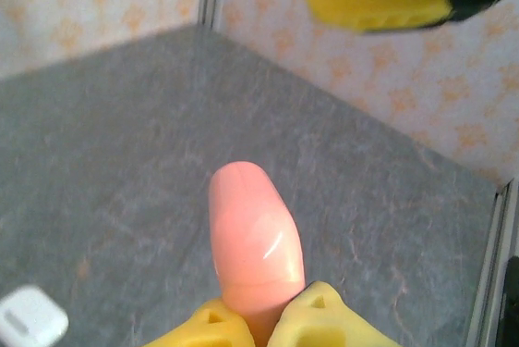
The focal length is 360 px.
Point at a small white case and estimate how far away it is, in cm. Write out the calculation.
Position in the image: (26, 320)
Opposite edges: (3, 297), (52, 346)
Apparent size = √((52 − 3)² + (346 − 297)²) = 69 px
Actual size ≈ 6.0 cm
Depth = focal length × actual size ÷ apparent size = 360 × 6.0 ÷ 69 = 31.3 cm
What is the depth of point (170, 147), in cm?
51.6
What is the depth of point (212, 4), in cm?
81.9
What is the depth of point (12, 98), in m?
0.514
